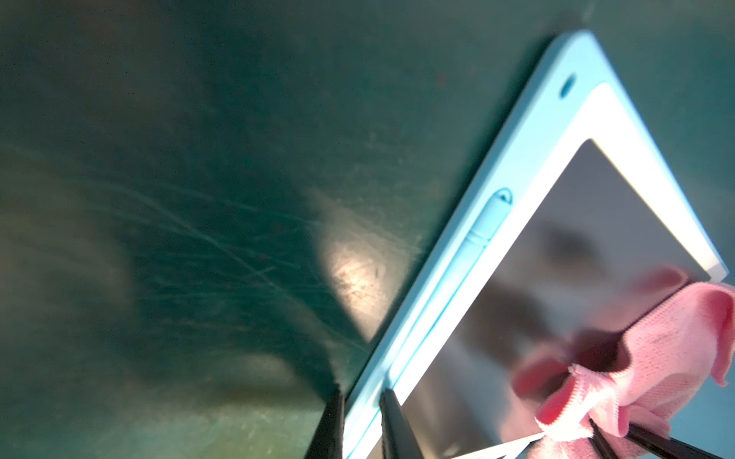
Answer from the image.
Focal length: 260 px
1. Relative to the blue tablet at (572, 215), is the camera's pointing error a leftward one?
Yes.
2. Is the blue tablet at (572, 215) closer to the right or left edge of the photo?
Right.
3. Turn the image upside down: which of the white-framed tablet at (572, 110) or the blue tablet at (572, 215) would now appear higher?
The blue tablet.
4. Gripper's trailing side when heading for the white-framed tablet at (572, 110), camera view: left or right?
Left.
